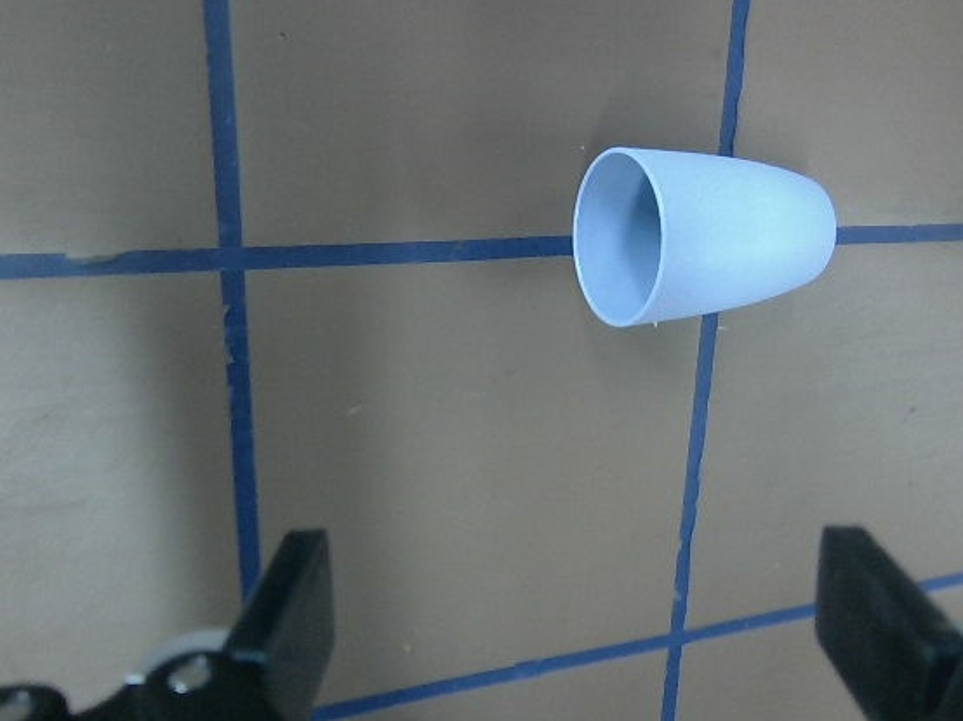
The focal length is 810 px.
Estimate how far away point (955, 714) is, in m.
0.087
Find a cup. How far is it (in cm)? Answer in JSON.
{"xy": [684, 233], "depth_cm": 33.4}
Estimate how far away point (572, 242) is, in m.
0.389
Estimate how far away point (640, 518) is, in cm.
45.8
